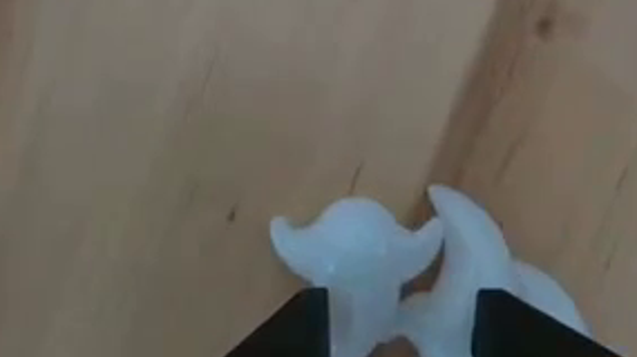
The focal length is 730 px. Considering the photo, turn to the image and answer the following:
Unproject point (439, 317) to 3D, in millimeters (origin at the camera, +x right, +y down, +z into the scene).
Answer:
(18, 21, 108)

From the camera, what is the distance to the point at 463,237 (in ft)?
0.351

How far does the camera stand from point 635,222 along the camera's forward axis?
0.380 ft

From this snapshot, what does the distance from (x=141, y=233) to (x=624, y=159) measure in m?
0.076

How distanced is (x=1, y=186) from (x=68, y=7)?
0.088 feet

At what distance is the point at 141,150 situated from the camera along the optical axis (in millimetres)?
105

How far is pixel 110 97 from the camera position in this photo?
0.342 feet

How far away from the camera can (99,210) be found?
0.105m

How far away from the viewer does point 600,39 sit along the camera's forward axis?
4.42 inches

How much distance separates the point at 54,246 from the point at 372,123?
0.050 meters

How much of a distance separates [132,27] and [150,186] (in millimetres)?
23

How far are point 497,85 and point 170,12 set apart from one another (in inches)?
1.96

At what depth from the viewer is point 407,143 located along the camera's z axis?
0.110m

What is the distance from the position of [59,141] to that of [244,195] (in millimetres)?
27

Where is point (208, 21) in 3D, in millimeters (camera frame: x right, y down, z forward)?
(-16, -23, 105)

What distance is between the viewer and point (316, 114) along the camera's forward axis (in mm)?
108

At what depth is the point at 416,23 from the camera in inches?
4.28

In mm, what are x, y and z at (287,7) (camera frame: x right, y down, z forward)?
(-4, -25, 106)
